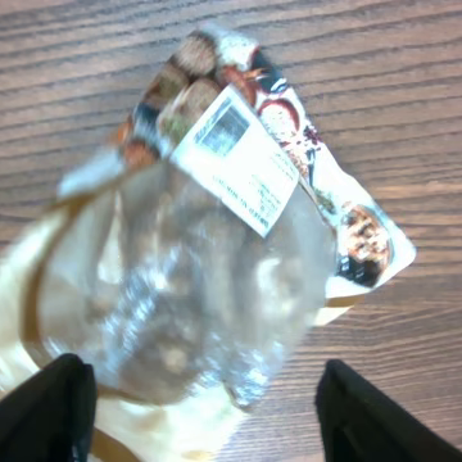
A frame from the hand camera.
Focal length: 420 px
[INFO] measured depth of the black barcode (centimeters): 16.0
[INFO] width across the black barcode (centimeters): 1.8
